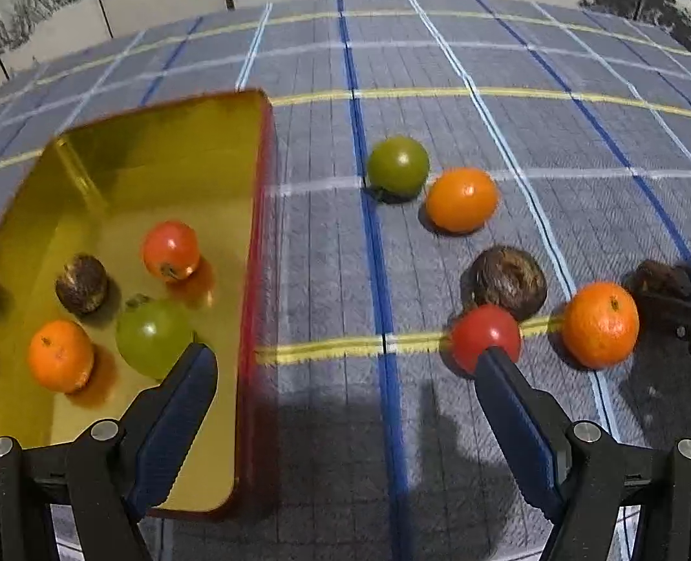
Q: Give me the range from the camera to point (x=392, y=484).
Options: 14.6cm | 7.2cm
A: 14.6cm
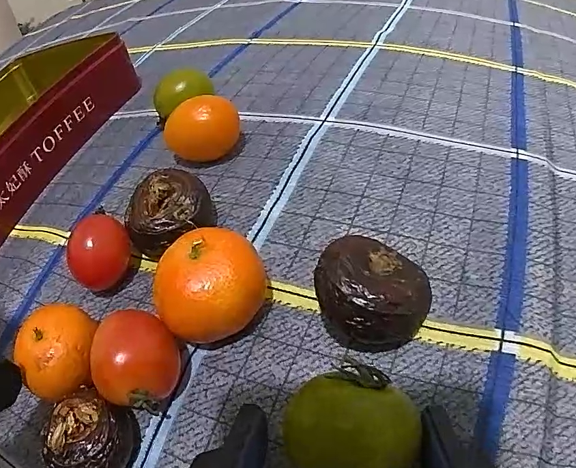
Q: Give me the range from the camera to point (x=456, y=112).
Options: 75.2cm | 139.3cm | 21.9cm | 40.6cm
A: 21.9cm
